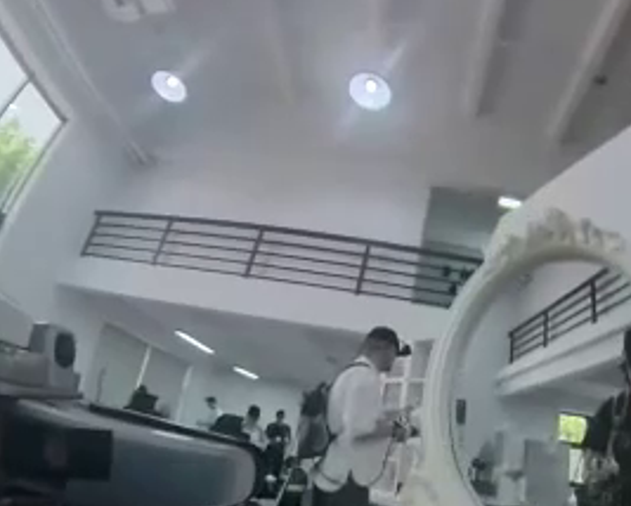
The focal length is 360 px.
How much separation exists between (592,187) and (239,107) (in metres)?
4.984

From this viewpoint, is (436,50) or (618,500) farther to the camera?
(436,50)

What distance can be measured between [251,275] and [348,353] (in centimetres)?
156.1

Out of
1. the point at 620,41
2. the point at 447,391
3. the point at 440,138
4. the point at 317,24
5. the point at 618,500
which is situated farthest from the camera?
the point at 440,138

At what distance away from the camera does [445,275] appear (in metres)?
4.234

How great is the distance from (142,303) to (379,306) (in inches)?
124.54

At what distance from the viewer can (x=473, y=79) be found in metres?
4.175

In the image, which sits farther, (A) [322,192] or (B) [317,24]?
(A) [322,192]

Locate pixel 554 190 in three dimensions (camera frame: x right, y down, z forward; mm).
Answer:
(1430, -461, 1909)

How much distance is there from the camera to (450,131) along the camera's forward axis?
16.269ft

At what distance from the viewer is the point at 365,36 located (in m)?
4.249

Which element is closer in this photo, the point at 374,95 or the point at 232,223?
the point at 374,95

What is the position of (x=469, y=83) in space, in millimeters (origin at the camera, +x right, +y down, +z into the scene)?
(1800, -2276, 4273)

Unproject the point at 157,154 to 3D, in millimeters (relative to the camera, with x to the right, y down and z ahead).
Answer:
(-2609, -1605, 6187)

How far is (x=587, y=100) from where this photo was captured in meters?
3.706

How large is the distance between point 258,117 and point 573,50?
168.42 inches

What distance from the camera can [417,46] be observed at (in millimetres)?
4178

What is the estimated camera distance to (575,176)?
1614 millimetres

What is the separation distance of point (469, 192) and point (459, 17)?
89.55 inches

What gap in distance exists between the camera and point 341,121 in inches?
206.87

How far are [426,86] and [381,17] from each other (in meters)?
1.040

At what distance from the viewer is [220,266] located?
489.4 centimetres

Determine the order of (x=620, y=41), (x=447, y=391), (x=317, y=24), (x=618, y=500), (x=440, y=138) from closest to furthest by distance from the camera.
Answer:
(x=618, y=500) < (x=447, y=391) < (x=620, y=41) < (x=317, y=24) < (x=440, y=138)
